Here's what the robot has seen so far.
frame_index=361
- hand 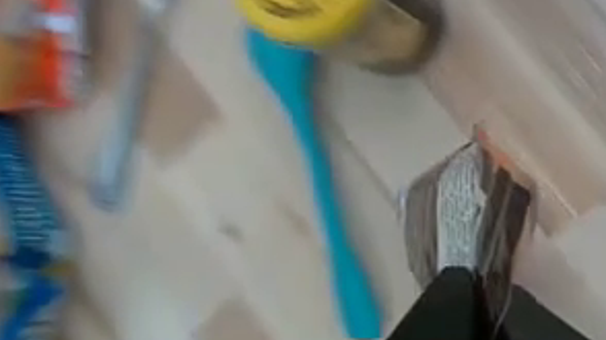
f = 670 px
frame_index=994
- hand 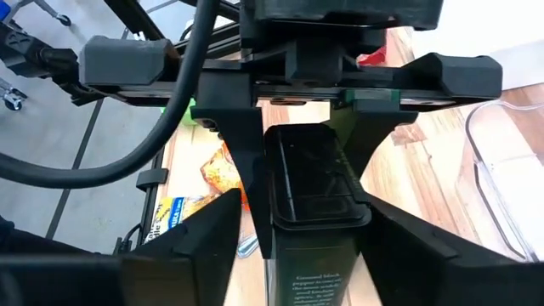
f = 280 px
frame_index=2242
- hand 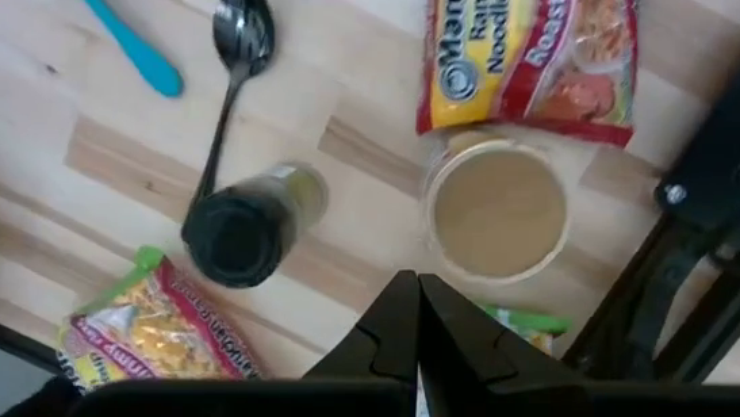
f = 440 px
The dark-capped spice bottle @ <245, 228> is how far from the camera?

Around 188 mm

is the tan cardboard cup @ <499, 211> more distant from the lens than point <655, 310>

No

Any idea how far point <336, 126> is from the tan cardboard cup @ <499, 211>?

Around 140 mm

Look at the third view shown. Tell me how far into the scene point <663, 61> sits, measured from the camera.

Around 255 mm

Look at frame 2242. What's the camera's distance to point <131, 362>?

Around 286 mm

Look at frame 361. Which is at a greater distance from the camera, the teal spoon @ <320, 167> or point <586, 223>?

The teal spoon @ <320, 167>

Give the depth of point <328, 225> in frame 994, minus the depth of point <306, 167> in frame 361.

-243 mm

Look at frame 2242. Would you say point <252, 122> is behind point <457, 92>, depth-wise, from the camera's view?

Yes

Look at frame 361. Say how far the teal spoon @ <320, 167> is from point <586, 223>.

Around 124 mm

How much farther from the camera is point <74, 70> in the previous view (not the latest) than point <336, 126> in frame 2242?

302 mm

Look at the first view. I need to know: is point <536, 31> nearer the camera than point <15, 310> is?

Yes

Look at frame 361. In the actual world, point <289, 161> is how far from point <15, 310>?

Around 151 mm

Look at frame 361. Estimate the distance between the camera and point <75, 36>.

Around 359 mm

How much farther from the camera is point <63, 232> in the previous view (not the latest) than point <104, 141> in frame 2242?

1457 mm

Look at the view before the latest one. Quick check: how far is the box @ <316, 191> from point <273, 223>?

Around 18 mm

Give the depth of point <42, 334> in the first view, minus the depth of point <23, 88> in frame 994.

-2676 mm

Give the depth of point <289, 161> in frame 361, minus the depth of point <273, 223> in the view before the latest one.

242 mm

